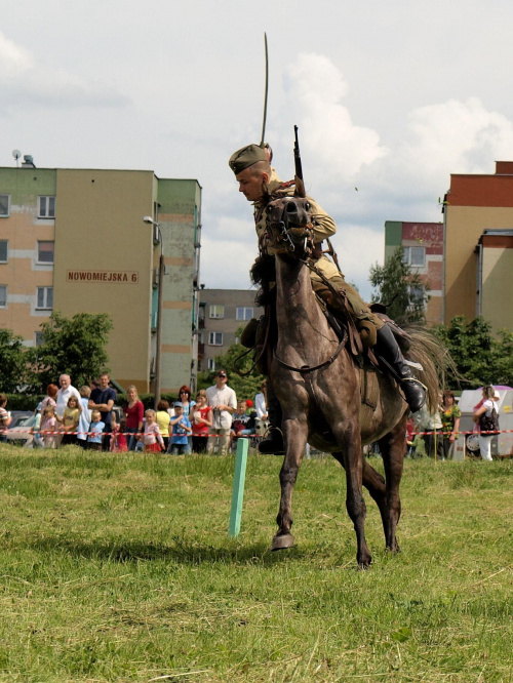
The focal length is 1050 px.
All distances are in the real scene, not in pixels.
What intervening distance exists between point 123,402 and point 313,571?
150 ft

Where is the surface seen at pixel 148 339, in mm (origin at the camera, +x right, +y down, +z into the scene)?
(-7015, -100, 67875)

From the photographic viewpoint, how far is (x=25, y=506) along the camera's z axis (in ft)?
38.4

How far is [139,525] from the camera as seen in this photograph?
1063 centimetres

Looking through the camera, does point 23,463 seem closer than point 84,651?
No

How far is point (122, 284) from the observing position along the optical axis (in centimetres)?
6856

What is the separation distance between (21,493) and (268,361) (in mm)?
5334

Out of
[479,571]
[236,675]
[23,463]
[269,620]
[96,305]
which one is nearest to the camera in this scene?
[236,675]

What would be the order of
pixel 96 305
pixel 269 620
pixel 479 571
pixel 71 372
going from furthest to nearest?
pixel 96 305, pixel 71 372, pixel 479 571, pixel 269 620

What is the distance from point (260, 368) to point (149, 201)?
60711 millimetres

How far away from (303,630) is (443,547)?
4.36 metres

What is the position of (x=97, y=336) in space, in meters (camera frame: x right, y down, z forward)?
(-8.32, -0.24, 55.00)

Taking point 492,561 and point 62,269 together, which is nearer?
point 492,561

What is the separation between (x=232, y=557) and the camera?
28.0 ft

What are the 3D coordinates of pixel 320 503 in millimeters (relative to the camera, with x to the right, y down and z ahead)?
(790, 1991, 12906)

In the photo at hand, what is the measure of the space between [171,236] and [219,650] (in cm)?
6744

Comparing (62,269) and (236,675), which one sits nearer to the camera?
(236,675)

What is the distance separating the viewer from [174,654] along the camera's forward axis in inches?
197

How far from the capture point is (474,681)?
189 inches

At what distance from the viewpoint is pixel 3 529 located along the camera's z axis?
985 cm

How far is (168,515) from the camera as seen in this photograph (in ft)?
37.8

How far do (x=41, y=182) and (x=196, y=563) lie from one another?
63.7 m

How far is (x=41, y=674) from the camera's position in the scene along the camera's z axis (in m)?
4.65
